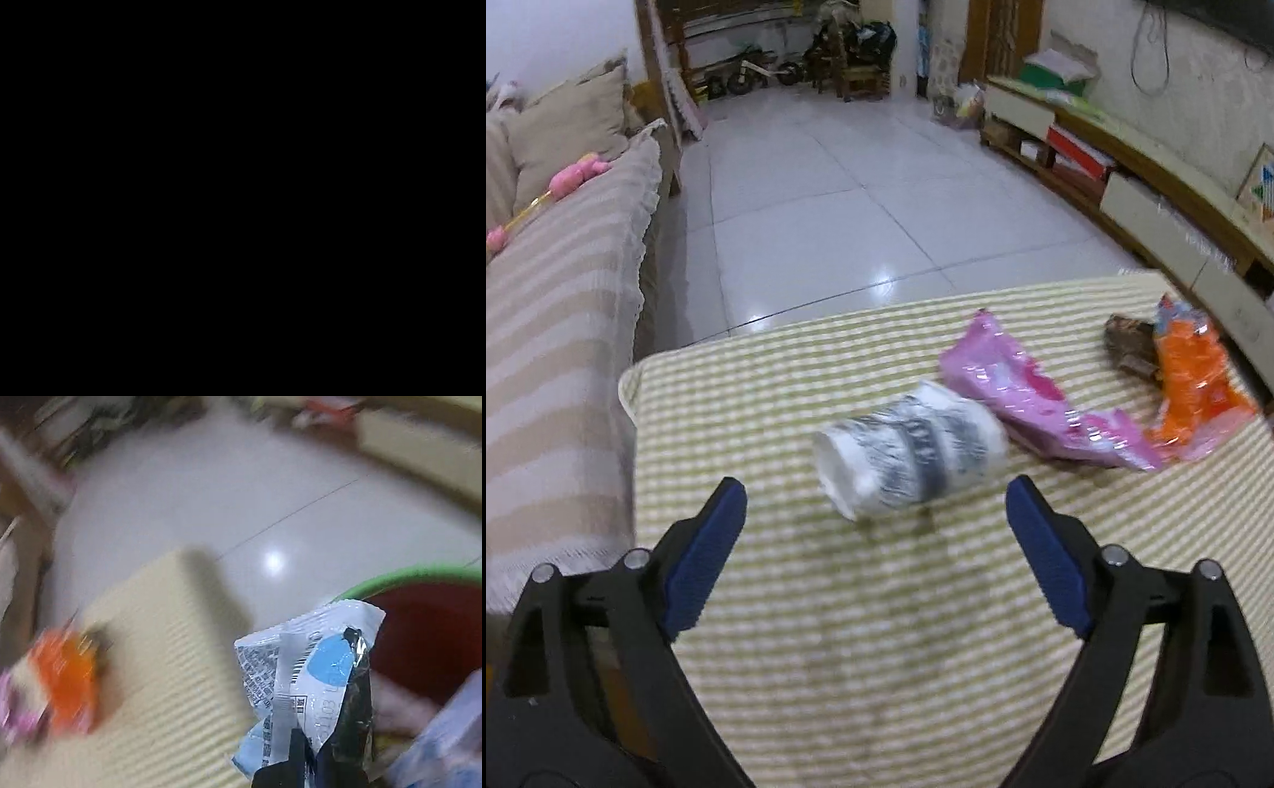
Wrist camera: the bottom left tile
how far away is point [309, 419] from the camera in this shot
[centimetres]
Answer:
145.3 centimetres
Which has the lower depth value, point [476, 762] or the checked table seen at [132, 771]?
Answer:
point [476, 762]
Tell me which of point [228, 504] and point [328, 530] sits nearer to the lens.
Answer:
point [328, 530]
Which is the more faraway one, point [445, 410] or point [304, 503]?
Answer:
point [304, 503]
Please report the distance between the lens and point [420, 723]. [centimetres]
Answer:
26.4 centimetres
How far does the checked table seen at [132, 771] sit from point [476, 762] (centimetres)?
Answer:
28.9 centimetres
